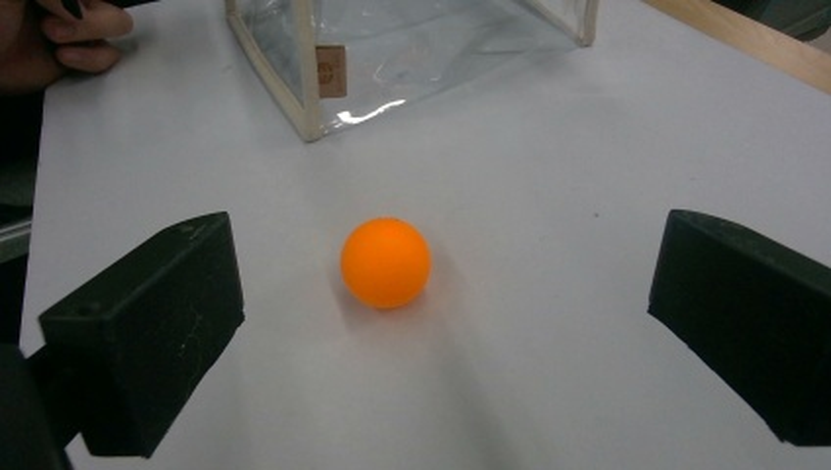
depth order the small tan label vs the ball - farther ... small tan label
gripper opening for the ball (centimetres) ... 4
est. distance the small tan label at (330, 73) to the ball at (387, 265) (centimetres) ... 14
